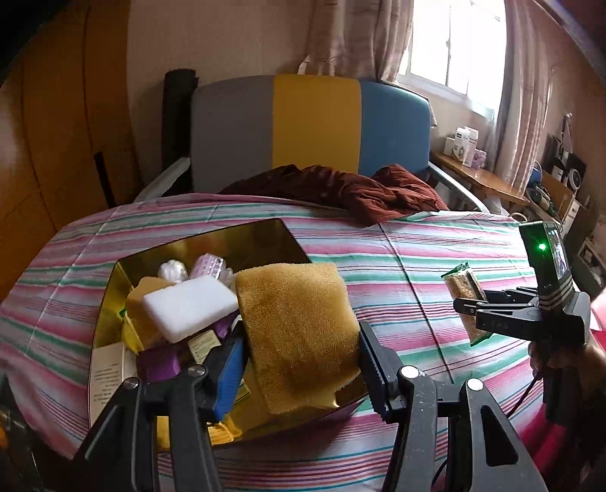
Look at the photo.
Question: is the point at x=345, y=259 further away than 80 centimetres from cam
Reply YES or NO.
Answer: NO

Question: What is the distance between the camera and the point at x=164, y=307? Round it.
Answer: 20 centimetres

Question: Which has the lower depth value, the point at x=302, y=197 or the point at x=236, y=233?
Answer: the point at x=236, y=233

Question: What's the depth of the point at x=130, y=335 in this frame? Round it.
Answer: 24 centimetres

